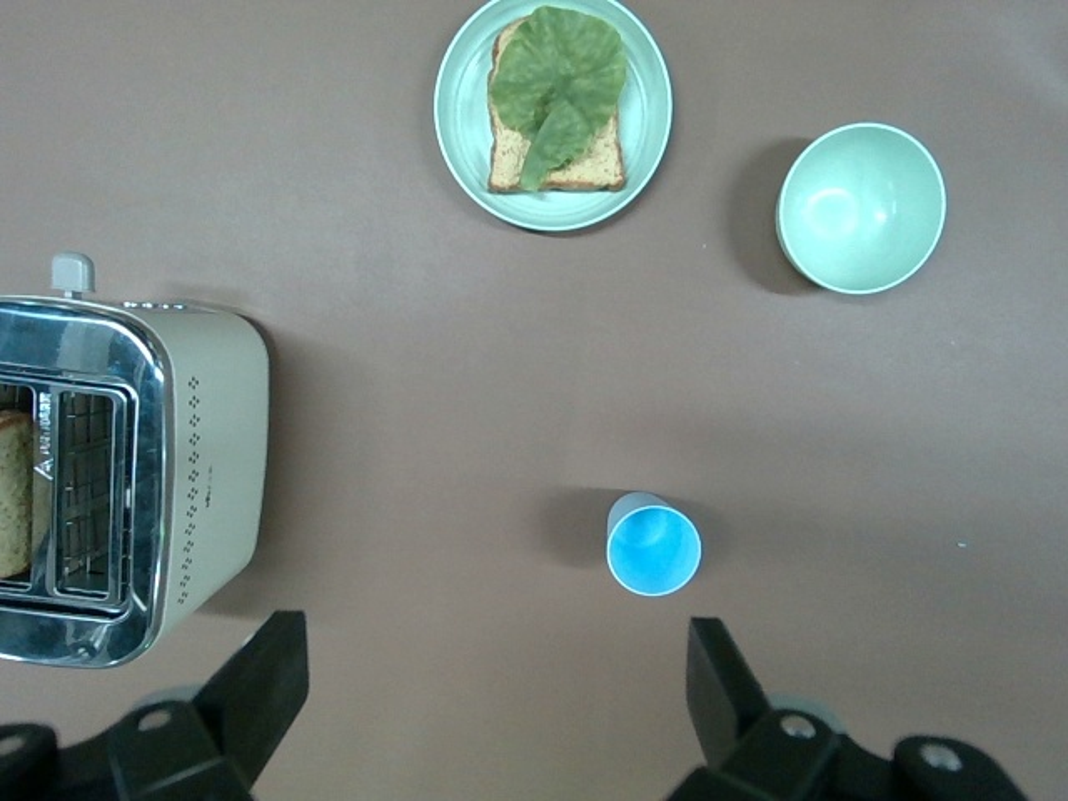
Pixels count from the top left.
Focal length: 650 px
Would you mind estimating how wide the blue cup at pixel x=654, y=543 is?
[a] 33.8 centimetres
[b] 8.2 centimetres
[c] 16.7 centimetres
Answer:
b
Compared to 6 centimetres, is the pale green bowl at pixel x=861, y=199 wider?
[a] No
[b] Yes
Answer:
b
I'd like to know which is nearer the camera: the toaster at pixel x=136, y=401 or the pale green bowl at pixel x=861, y=199.
[a] the toaster
[b] the pale green bowl
Answer:
a
So how far is the pale green bowl at pixel x=861, y=199 from the blue cup at pixel x=654, y=543?
[a] 64.0 centimetres
[b] 35.2 centimetres
Answer:
b
Can you tell how far the blue cup at pixel x=654, y=543 is from the camera?
[a] 59.0 centimetres
[b] 32.9 centimetres
[c] 10.2 centimetres
[d] 18.4 centimetres
Answer:
a
